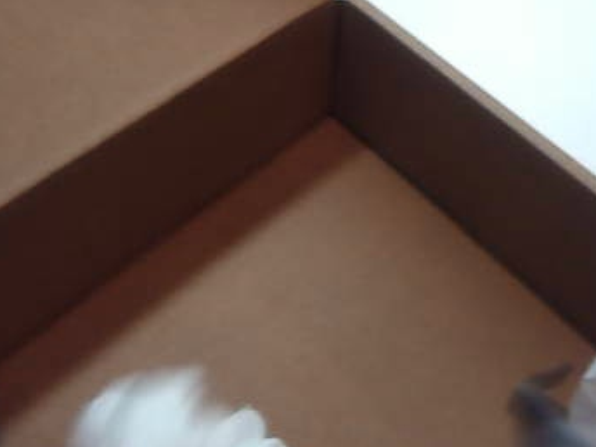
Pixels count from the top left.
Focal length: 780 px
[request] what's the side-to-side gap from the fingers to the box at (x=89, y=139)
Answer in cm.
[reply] Maybe 5.4 cm left.
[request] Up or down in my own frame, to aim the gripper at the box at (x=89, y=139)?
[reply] Move down.
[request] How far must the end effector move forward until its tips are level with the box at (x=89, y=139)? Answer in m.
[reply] It's 0.109 m.
